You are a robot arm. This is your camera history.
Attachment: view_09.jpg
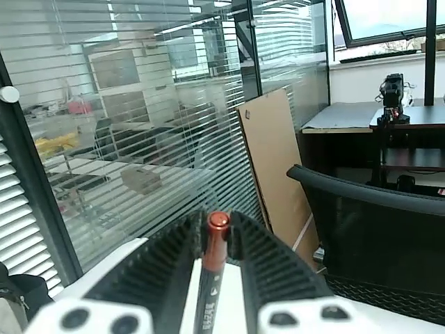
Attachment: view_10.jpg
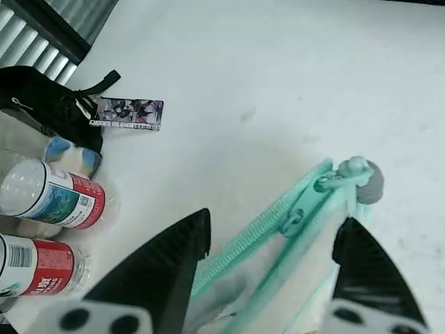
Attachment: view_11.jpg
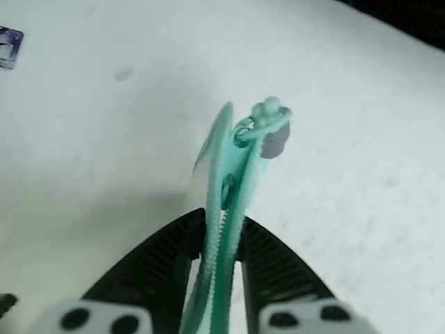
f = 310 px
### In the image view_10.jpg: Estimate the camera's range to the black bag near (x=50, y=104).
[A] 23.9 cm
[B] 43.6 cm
B

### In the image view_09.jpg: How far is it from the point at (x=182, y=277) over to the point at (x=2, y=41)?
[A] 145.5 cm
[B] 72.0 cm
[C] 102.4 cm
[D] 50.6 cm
B

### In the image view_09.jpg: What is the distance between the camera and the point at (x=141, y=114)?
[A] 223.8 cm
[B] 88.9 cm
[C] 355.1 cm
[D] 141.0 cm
B

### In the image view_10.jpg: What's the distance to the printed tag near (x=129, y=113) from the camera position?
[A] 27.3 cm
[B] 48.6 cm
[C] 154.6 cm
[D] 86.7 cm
B

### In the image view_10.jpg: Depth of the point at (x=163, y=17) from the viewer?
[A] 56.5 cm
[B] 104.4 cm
A

